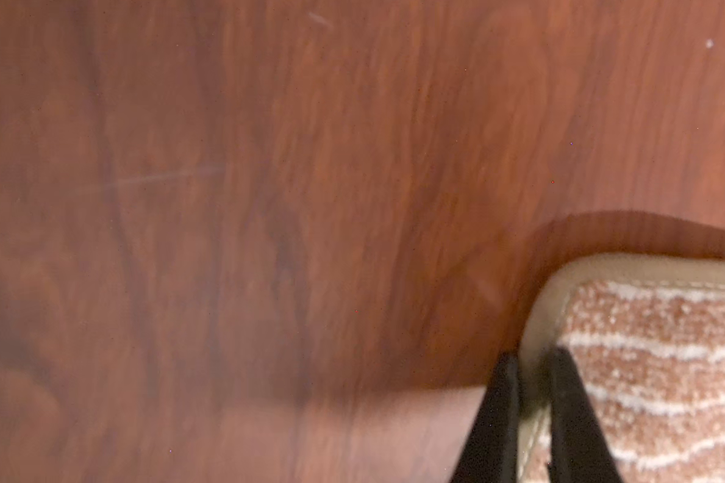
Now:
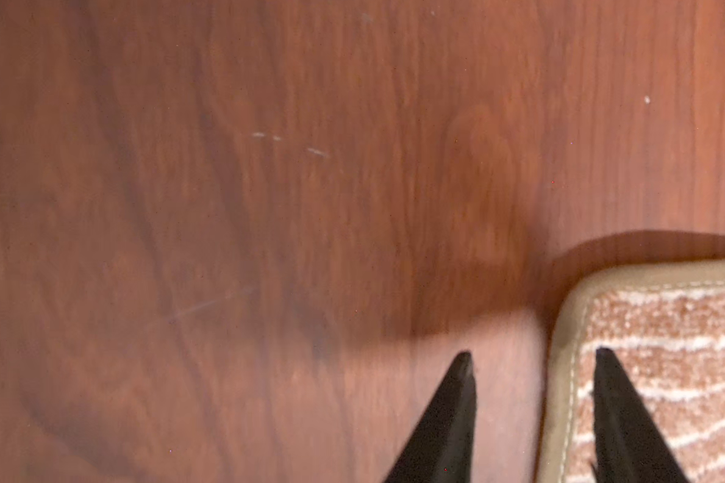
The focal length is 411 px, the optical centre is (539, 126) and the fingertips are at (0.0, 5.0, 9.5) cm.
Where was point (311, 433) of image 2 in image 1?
[261, 355]
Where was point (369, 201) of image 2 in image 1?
[373, 93]
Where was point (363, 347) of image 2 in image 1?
[338, 265]
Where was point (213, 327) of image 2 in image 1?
[159, 207]
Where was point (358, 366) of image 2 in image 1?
[328, 286]
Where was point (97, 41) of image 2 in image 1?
out of view
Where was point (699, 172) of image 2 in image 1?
out of view
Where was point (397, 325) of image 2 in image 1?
[382, 247]
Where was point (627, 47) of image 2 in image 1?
out of view
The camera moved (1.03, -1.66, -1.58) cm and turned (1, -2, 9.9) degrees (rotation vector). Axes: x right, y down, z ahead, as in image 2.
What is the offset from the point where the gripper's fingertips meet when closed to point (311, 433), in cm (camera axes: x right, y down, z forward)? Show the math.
Same point in image 1: (261, 355)
Lens distortion: small, but non-square pixels can throw off triangulation
Estimated depth ≈ 10.6 cm
Right of the camera ≈ -5.9 cm
Down from the camera ≈ 7.4 cm
From the fingertips = (right, down, depth) − fingertips = (-5.9, 7.4, 10.6) − (0.0, 5.0, 9.5) = (-5.9, 2.4, 1.1) cm
Would closing now pinch that exact spot? no
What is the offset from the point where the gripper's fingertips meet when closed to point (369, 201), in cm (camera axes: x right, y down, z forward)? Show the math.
Same point in image 1: (373, 93)
Lens distortion: small, but non-square pixels can throw off triangulation
Estimated depth ≈ 10.2 cm
Right of the camera ≈ -4.2 cm
Down from the camera ≈ 1.7 cm
From the fingertips = (right, down, depth) − fingertips = (-4.2, 1.7, 10.2) − (0.0, 5.0, 9.5) = (-4.2, -3.3, 0.7) cm
Would closing now pinch that exact spot? no
